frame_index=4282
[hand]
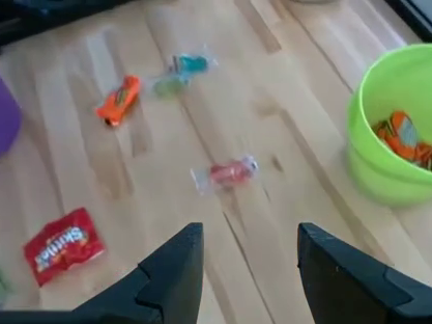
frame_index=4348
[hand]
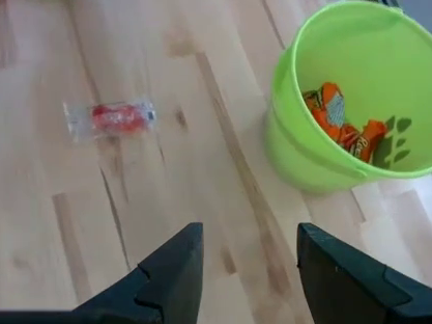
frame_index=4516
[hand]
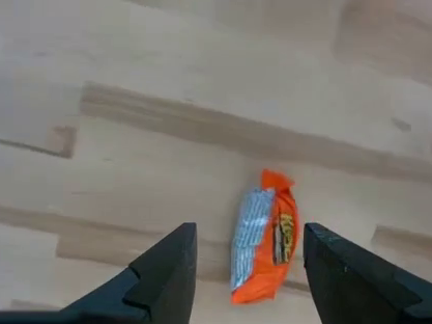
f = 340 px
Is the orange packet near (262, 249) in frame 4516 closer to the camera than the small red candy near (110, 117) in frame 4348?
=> Yep.
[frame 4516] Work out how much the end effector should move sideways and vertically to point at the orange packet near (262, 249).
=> 0.009 m right and 0.043 m down.
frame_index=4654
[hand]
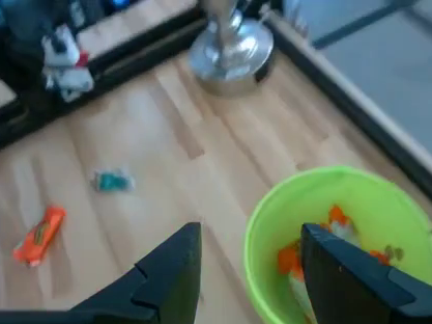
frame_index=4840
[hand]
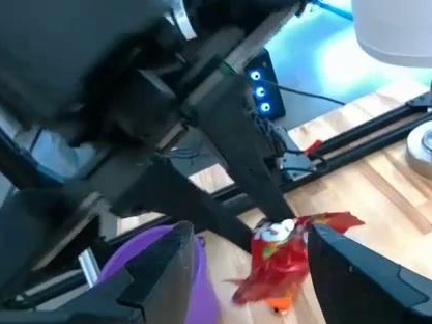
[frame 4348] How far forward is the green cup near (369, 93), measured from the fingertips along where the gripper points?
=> 0.245 m.
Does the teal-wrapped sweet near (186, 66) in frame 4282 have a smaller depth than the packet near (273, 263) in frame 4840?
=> Nope.
